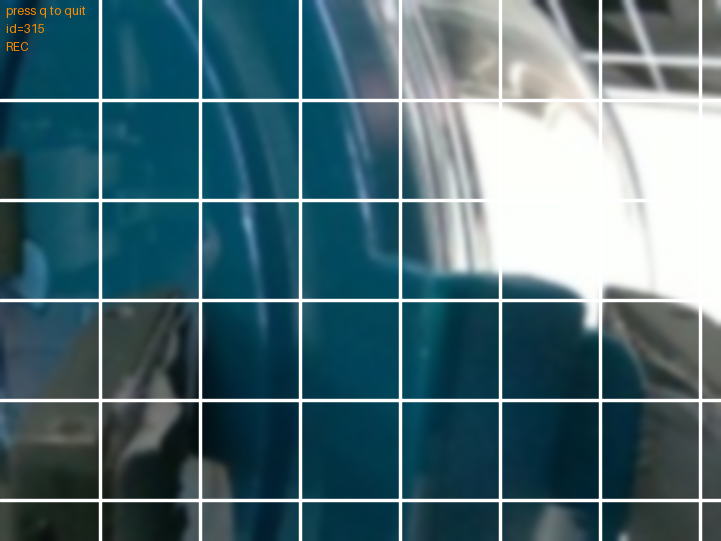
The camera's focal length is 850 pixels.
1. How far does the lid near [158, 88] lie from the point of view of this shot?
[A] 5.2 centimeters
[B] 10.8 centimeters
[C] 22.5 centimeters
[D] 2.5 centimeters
[B] 10.8 centimeters
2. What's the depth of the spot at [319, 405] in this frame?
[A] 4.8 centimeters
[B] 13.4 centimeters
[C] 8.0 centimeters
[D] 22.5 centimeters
[C] 8.0 centimeters
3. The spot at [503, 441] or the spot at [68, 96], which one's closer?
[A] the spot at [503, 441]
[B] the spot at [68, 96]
[A] the spot at [503, 441]
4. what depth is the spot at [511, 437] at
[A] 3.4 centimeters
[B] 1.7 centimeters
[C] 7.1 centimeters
[C] 7.1 centimeters
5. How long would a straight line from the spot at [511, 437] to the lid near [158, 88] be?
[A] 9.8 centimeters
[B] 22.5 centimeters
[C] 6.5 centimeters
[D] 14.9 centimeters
[C] 6.5 centimeters
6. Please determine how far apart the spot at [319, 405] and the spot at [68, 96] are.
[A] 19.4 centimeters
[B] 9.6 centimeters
[B] 9.6 centimeters
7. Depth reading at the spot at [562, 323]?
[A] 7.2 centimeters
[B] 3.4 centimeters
[A] 7.2 centimeters
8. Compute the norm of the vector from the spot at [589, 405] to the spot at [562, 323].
1.4 centimeters.
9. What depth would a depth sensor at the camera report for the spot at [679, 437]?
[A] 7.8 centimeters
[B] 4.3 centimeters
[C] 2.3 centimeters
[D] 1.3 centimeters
[A] 7.8 centimeters
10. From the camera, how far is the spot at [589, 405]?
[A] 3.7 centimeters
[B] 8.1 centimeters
[B] 8.1 centimeters
